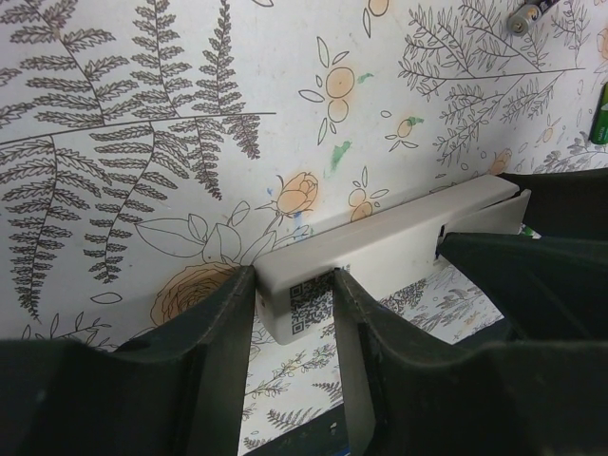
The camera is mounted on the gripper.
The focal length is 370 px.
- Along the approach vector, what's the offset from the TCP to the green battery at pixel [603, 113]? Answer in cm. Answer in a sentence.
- Measured along the approach axis, the fingertips are short of the green battery at pixel [603, 113] by 14.2 cm.
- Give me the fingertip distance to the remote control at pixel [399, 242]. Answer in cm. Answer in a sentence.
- The gap between the jaw tips and the remote control at pixel [399, 242] is about 5.1 cm.
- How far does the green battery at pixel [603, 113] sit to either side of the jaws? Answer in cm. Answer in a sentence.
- The arm's lateral step to align the jaws with the green battery at pixel [603, 113] is 21.0 cm right.
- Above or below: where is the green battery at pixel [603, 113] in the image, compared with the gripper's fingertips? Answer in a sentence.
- In the image, the green battery at pixel [603, 113] is above the gripper's fingertips.
